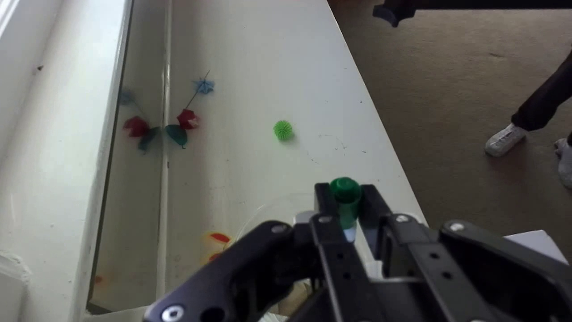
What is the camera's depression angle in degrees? 56
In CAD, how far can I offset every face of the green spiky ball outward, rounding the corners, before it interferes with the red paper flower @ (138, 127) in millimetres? 259
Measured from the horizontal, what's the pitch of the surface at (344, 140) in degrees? 0
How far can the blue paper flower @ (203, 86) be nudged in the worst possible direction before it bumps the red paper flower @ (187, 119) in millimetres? 73
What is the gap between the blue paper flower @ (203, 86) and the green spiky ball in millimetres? 194
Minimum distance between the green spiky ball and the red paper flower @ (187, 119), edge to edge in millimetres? 162
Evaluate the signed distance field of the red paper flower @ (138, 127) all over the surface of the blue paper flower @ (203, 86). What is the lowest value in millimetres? 135
